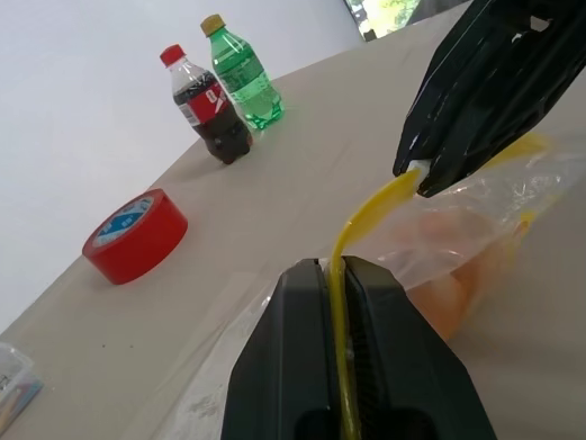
From the lens, the surface at (x=172, y=181) is about 650 millimeters away.
The surface at (x=38, y=394) sits 360 millimeters from the camera.
The z-distance from the camera to the surface at (x=196, y=429) is 234 millimeters.
